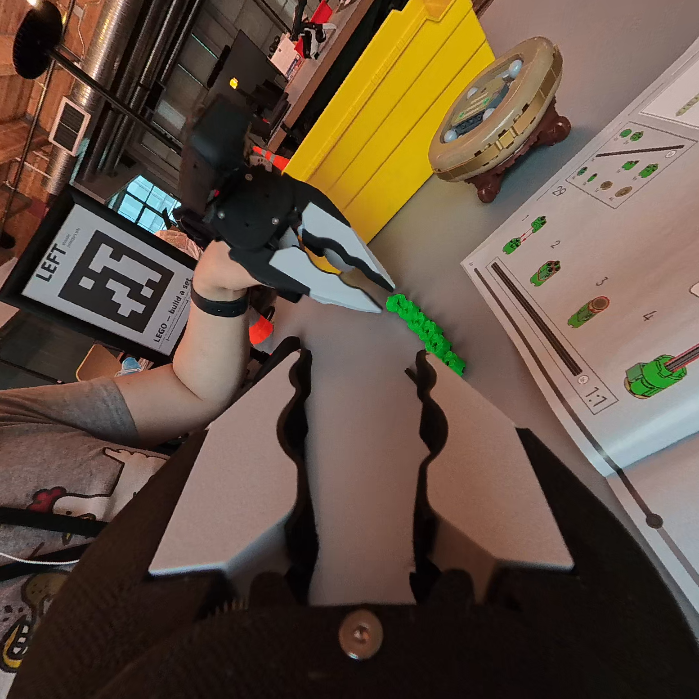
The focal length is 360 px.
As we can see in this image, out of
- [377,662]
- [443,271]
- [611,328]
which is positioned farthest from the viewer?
[443,271]

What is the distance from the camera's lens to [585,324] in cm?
17.1

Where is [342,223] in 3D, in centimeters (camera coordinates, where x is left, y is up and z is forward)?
(0.4, 10.7, 32.6)

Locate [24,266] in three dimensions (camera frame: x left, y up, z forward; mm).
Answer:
(581, 143, 705)

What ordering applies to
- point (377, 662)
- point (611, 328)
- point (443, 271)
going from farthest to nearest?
point (443, 271)
point (611, 328)
point (377, 662)

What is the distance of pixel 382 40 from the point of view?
492mm

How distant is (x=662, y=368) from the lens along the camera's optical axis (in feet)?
0.428

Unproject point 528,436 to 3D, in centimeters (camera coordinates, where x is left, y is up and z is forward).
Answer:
(-4.5, -2.2, 8.6)

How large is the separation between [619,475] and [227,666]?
154 mm

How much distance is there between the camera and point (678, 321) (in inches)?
5.29

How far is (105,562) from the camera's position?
2.45 inches

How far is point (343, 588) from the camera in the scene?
8.57 inches

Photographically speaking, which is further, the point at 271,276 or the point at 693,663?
the point at 271,276

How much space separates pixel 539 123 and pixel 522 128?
0.026m

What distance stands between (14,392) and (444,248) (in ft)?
1.698

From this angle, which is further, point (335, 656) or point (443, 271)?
point (443, 271)

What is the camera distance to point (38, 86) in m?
5.467

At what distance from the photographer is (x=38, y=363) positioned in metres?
4.829

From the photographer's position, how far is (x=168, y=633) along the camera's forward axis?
0.052 metres

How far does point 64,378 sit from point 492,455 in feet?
19.366

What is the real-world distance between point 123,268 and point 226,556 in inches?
34.18

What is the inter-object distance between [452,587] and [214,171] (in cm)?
26.2
